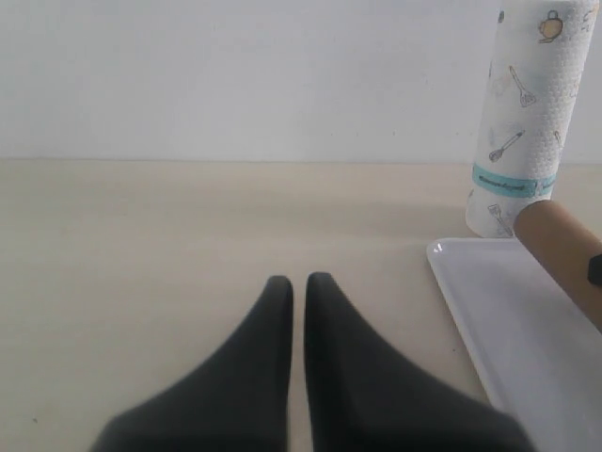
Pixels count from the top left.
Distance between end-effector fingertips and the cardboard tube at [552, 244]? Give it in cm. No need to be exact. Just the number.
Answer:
30
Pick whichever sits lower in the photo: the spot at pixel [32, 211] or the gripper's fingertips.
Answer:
the gripper's fingertips
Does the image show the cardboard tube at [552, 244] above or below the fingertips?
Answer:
above
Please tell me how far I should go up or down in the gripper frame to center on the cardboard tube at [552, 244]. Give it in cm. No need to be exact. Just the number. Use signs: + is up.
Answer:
-8
